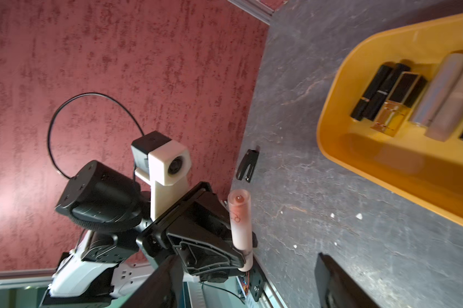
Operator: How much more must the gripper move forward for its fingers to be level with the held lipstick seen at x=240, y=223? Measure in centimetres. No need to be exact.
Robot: 5 cm
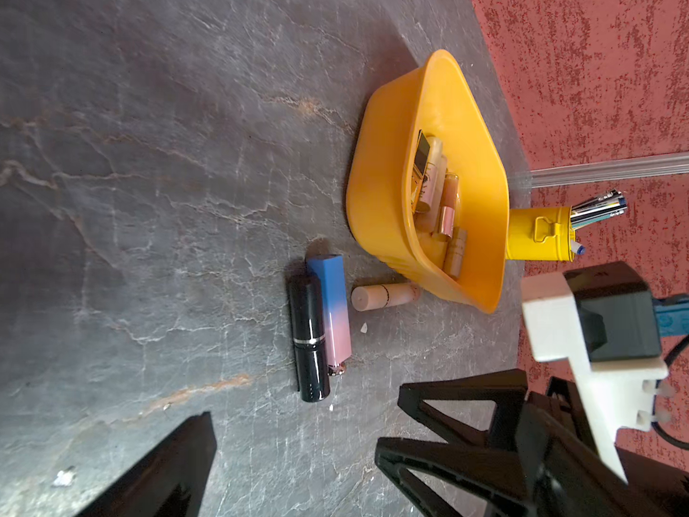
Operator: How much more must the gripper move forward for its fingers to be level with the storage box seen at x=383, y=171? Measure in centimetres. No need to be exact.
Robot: 16 cm
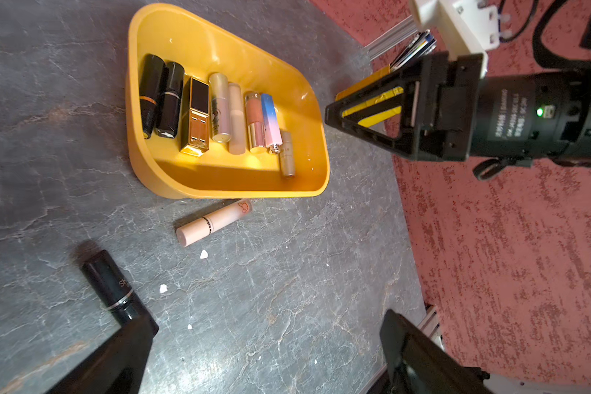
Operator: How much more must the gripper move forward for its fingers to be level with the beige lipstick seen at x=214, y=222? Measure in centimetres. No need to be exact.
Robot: 15 cm
